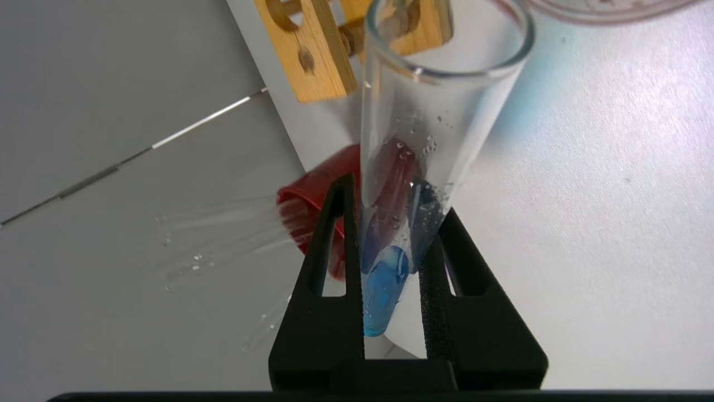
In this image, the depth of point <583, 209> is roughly 21 centimetres.
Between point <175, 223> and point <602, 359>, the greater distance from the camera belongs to point <175, 223>.
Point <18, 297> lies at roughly 27 centimetres from the camera.
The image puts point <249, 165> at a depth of 37 centimetres.
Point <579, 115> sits 18 centimetres from the camera.
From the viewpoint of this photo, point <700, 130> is 15 centimetres away.
